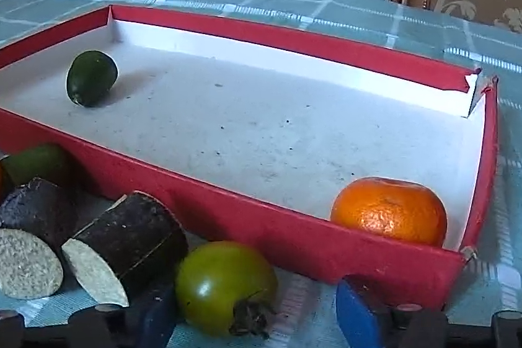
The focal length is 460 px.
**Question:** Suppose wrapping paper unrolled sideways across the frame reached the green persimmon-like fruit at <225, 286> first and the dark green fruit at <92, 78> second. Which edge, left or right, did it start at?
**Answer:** right

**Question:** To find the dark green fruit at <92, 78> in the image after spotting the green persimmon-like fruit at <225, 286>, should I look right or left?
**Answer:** left

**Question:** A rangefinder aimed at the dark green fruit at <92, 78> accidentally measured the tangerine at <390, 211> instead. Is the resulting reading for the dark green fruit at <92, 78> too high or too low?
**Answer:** too low

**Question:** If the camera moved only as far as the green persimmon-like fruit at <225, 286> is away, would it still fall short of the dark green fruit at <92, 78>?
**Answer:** yes

